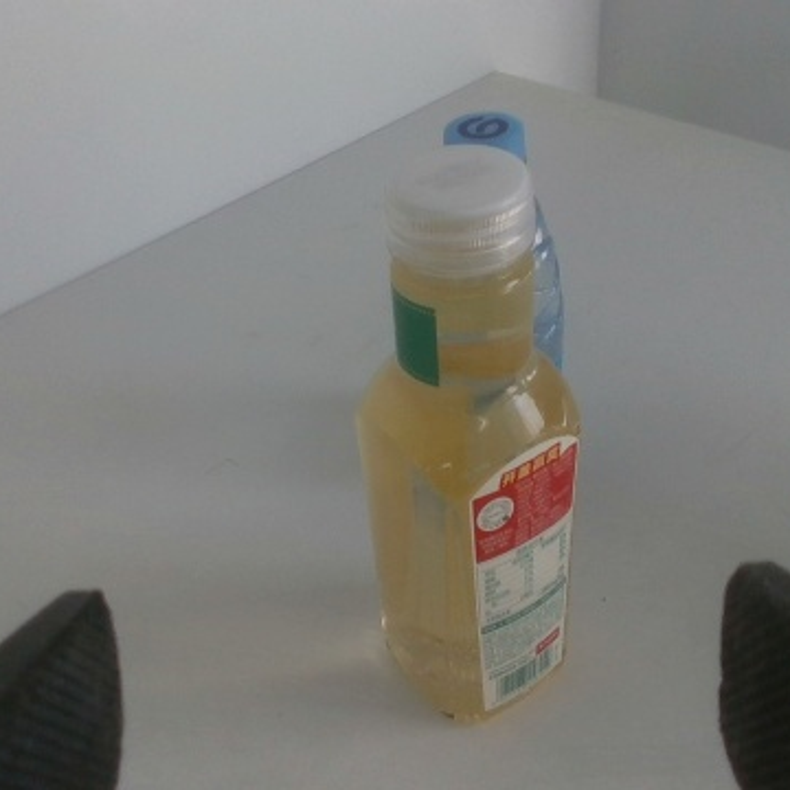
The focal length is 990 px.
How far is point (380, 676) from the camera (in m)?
0.386
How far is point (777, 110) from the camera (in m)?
0.856
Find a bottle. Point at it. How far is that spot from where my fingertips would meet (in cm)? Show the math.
Where the fingertips would meet: pixel (430, 652), depth ~ 11.9 cm
Bottle: pixel (468, 413), depth ~ 27.6 cm
Ahead = object depth - fingertip depth = 27.6 - 11.9 = 15.7 cm
Right of the fingertips ~ 1.6 cm
Down from the fingertips ~ -2.6 cm
Total distance = sqrt(ahead**2 + right**2 + down**2) = sqrt(15.7**2 + 1.6**2 + (-2.6)**2) = 16.0 cm
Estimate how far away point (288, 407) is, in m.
0.523
